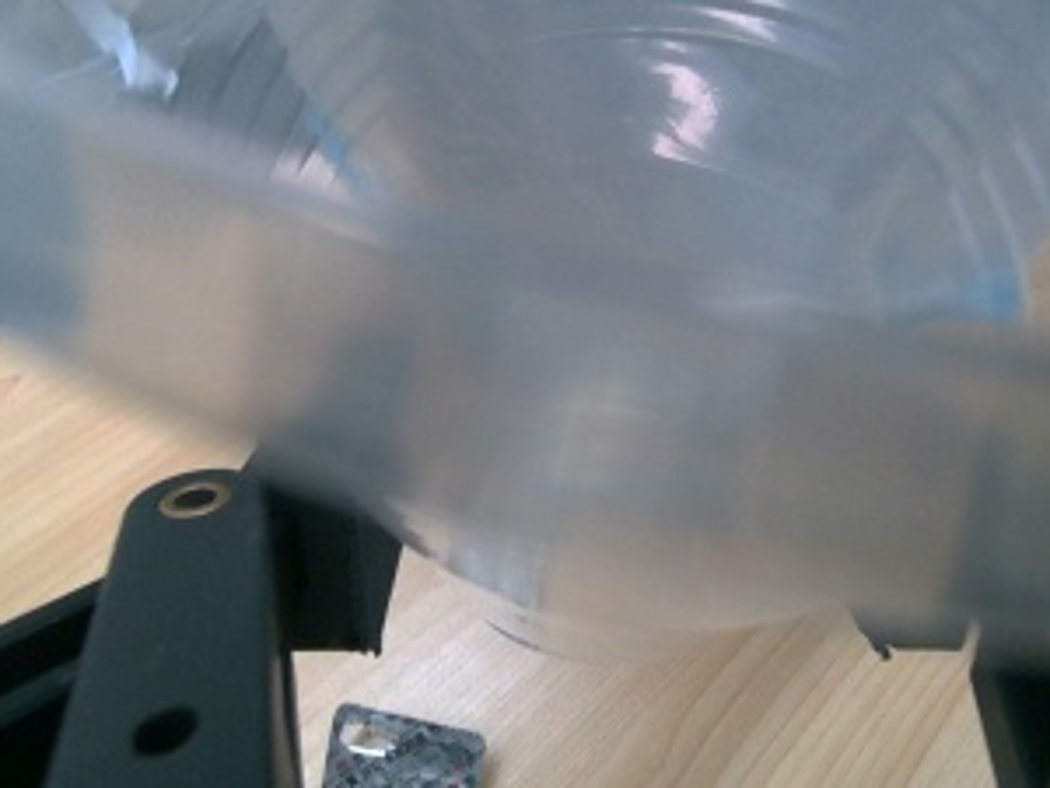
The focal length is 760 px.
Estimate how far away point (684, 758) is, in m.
0.292
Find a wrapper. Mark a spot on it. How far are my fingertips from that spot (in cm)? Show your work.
Where the fingertips would meet: pixel (620, 392), depth ≈ 11.2 cm
Wrapper: pixel (411, 758), depth ≈ 27.4 cm
Forward = object depth − fingertip depth = 27.4 − 11.2 = 16.2 cm
Right of the fingertips ≈ -6.1 cm
Down from the fingertips ≈ 13.5 cm
Straight-line distance = √(forward² + right² + down²) = √(16.2² + (-6.1)² + 13.5²) = 22.0 cm
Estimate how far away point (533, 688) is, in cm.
30.5
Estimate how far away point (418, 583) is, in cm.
32.8
